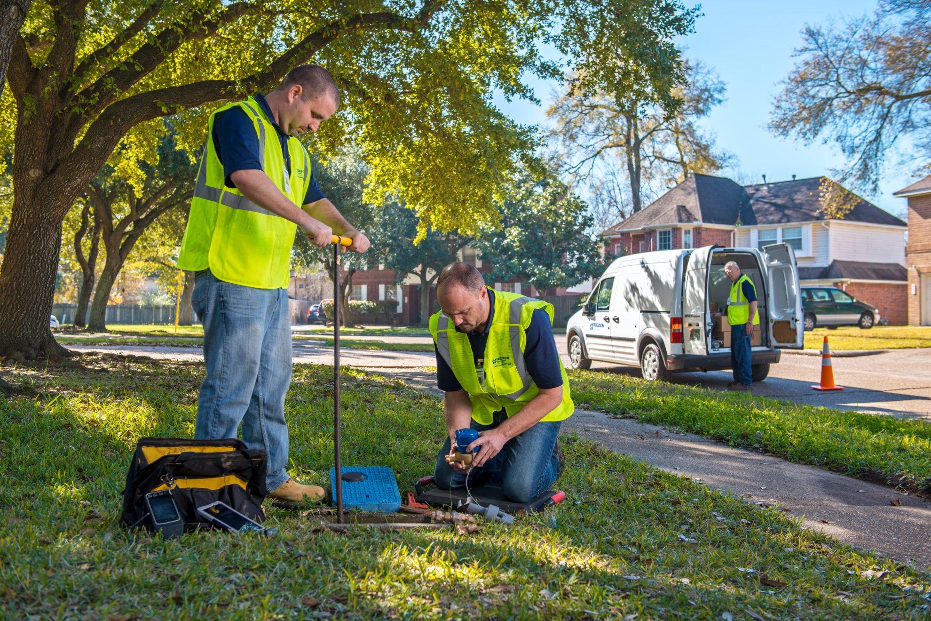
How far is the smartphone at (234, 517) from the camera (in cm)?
346.9
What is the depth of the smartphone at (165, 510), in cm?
333.6
